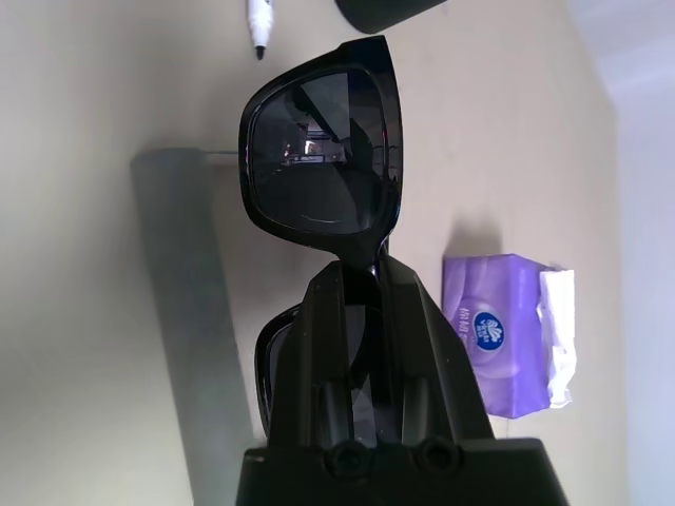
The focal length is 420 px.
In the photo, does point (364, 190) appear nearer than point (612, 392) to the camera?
Yes

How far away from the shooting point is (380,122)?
0.404 ft

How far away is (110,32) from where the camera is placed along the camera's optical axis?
17.4 cm

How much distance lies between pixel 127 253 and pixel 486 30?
0.449 m

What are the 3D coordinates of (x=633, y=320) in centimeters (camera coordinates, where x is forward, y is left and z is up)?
(89.7, -66.1, -15.2)

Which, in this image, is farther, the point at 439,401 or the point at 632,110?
the point at 632,110

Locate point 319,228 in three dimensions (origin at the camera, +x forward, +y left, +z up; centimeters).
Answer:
(12.3, 0.4, 0.7)

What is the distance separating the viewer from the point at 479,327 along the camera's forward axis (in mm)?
305

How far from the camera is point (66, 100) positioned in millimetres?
160

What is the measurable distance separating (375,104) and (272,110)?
0.107 feet

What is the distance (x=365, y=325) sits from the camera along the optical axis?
0.118m

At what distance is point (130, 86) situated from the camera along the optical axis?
0.582 ft

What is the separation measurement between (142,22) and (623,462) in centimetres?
94.9

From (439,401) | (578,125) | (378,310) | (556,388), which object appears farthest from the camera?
(578,125)

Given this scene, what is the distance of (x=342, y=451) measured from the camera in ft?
0.205

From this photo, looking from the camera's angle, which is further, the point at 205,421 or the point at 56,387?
the point at 205,421

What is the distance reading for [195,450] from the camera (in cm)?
18.3

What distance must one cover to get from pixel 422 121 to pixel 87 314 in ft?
0.925

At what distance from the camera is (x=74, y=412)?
0.499 ft

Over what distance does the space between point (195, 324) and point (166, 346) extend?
0.052 feet

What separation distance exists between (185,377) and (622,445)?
2.804 feet

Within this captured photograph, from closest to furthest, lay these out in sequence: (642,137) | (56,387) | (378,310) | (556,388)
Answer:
(378,310) < (56,387) < (556,388) < (642,137)

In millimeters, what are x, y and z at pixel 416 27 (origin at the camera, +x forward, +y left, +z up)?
(346, -71, 189)
